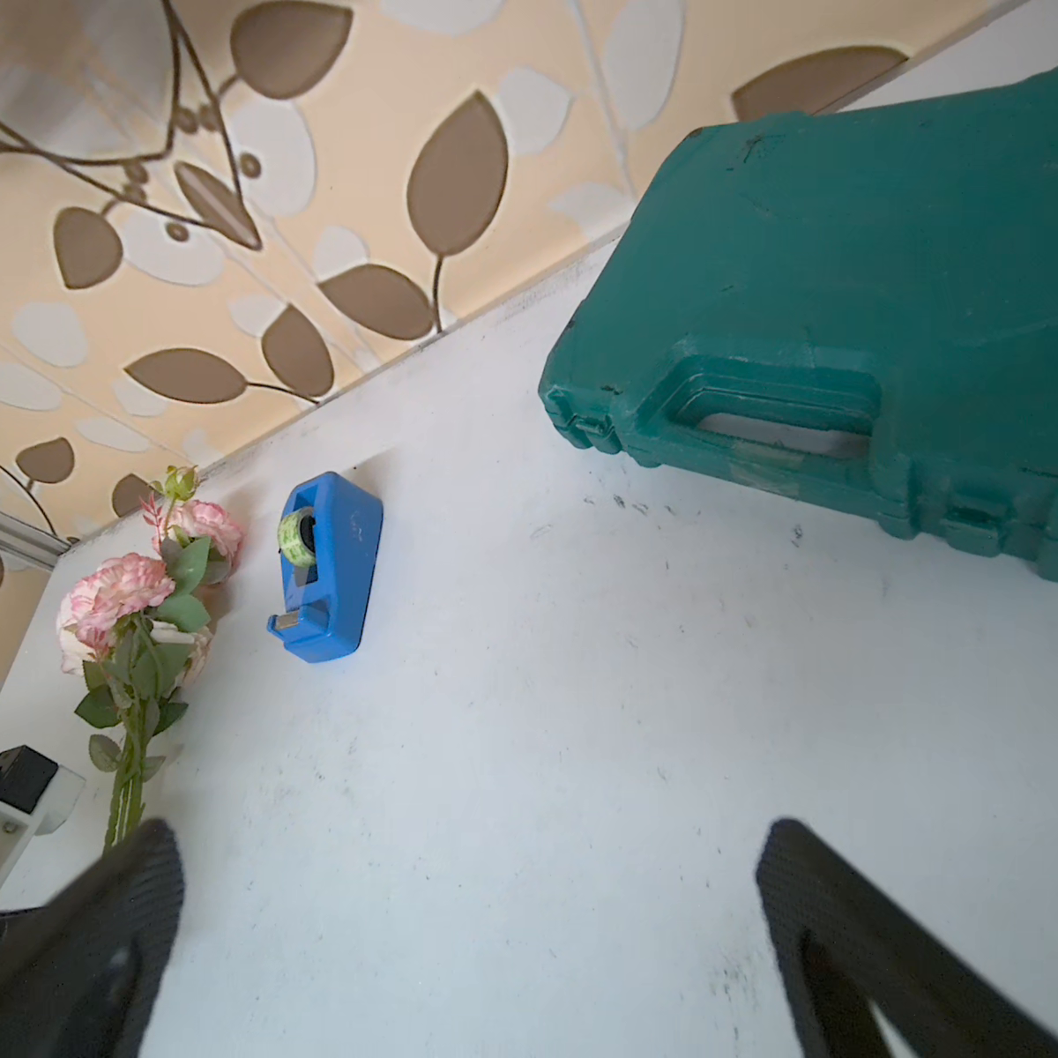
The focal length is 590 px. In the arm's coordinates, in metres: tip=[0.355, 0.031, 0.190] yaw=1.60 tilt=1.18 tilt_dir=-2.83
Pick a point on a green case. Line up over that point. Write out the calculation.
Green case: at (906, 317)
Where the gripper would land: (746, 932)
Offset right in the picture ≈ 0.119 m
Offset up in the picture ≈ 0.178 m
Picture right, in the arm's axes = (cos(yaw), sin(yaw)) = (cos(1.60), sin(1.60)) = (-0.029, 1.000)
Picture up, in the arm's axes = (-sin(yaw), cos(yaw)) = (-1.000, -0.029)
Move = offset right × picture right + offset up × picture up = 0.119 × (-0.029, 1.000) + 0.178 × (-1.000, -0.029) = (-0.181, 0.114) m
Target = tip + move = (0.355, 0.031) + (-0.181, 0.114) = (0.174, 0.145) m
Distance to move = √((-0.181)² + 0.114²) = 0.214 m
Lined up already (within 0.02 m)? 0.214 ≥ 0.02, so no
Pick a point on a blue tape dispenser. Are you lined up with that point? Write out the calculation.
Blue tape dispenser: at (331, 519)
Where the gripper would land: (746, 932)
Offset right in the picture ≈ -0.202 m
Offset up in the picture ≈ 0.224 m
Picture right, in the arm's axes = (cos(yaw), sin(yaw)) = (cos(1.60), sin(1.60)) = (-0.029, 1.000)
Picture up, in the arm's axes = (-sin(yaw), cos(yaw)) = (-1.000, -0.029)
Move = offset right × picture right + offset up × picture up = -0.202 × (-0.029, 1.000) + 0.224 × (-1.000, -0.029) = (-0.218, -0.208) m
Target = tip + move = (0.355, 0.031) + (-0.218, -0.208) = (0.137, -0.177) m
Distance to move = √((-0.218)² + (-0.208)²) = 0.301 m
Lined up (within 0.02 m)? 0.301 ≥ 0.02, so no
